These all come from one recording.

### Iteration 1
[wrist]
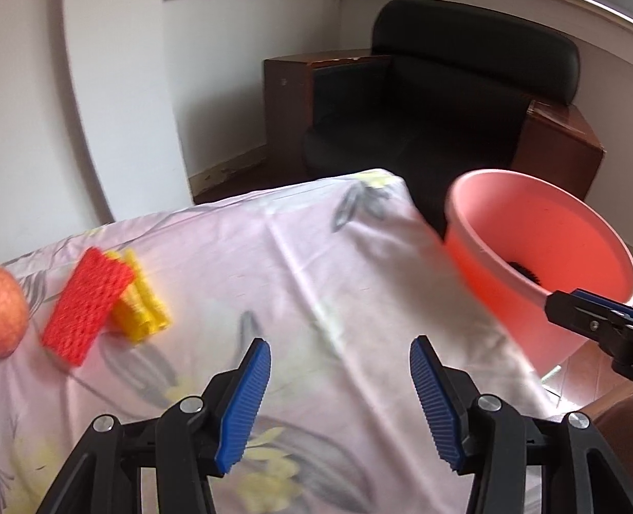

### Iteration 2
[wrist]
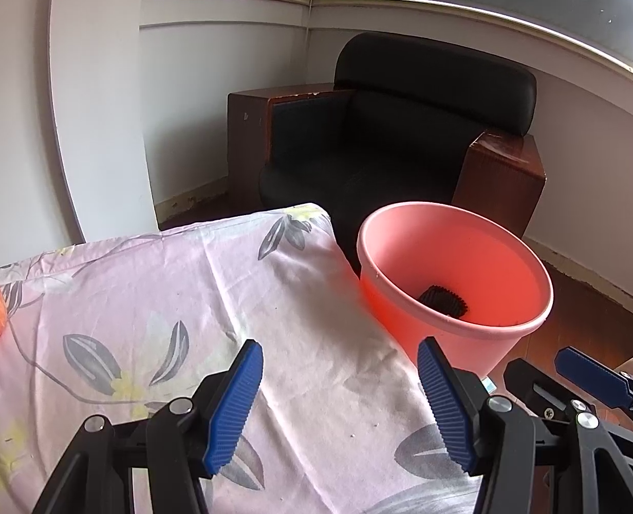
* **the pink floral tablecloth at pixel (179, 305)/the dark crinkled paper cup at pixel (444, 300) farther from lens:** The dark crinkled paper cup
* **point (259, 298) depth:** 29.3 centimeters
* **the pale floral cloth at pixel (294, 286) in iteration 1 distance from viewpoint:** 24.4 centimeters
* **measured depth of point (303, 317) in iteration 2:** 27.6 centimeters
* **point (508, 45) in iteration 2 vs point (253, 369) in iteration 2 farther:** Point (508, 45) in iteration 2
